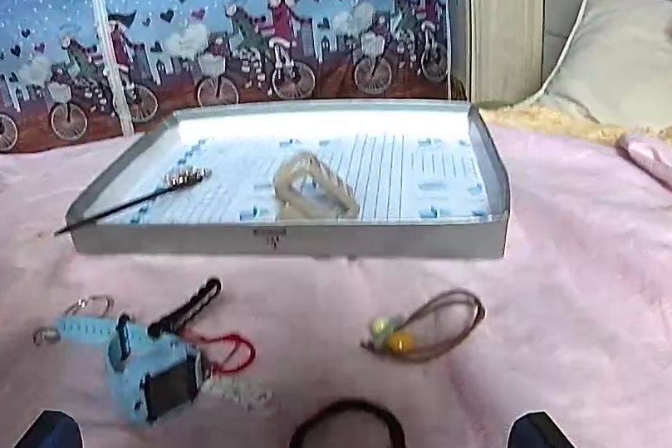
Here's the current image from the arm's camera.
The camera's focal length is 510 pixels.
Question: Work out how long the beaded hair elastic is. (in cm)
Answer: 7.0

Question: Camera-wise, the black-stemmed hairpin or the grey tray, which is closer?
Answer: grey tray

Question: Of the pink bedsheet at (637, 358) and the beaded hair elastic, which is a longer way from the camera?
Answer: beaded hair elastic

